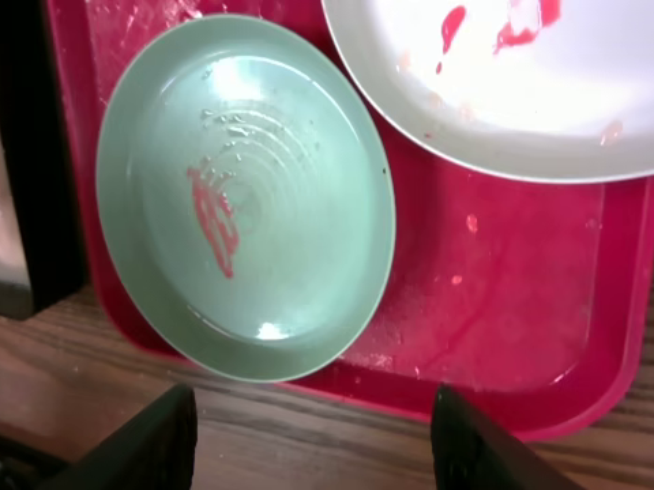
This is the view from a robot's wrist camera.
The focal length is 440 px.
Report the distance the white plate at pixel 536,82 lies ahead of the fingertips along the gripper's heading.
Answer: 101 millimeters.
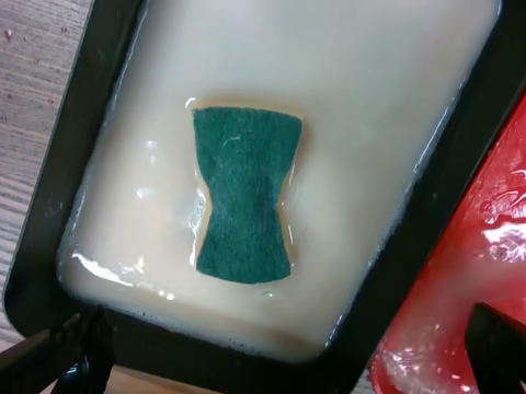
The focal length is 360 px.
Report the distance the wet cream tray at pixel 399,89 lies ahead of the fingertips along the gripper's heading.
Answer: 133 millimeters.
